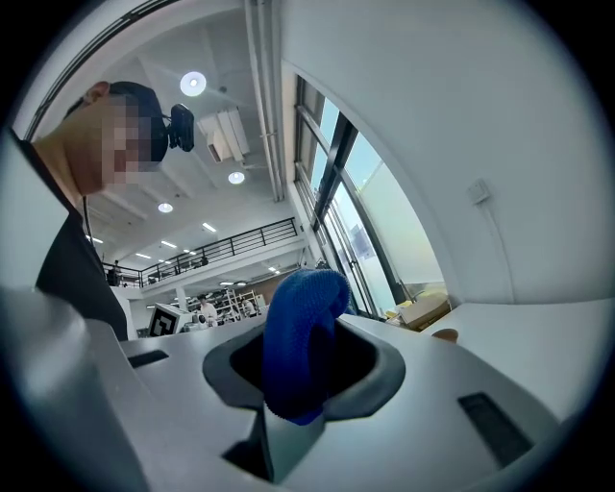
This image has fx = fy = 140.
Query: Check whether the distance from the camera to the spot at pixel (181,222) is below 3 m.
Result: no
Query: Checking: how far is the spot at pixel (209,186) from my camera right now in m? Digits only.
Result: 4.92
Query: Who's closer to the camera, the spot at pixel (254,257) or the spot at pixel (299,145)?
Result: spot at pixel (299,145)
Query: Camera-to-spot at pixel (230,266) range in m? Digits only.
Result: 4.81
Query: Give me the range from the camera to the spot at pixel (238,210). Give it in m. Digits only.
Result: 5.33
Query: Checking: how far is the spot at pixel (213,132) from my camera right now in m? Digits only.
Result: 2.69
